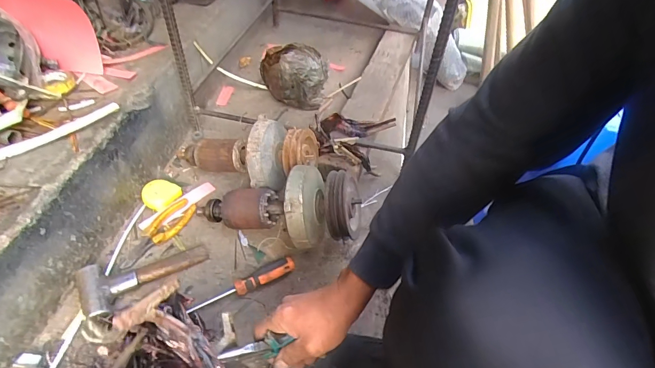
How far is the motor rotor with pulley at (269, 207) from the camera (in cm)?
65.3
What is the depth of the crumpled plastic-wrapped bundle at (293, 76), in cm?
93.8
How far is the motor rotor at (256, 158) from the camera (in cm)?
73.9
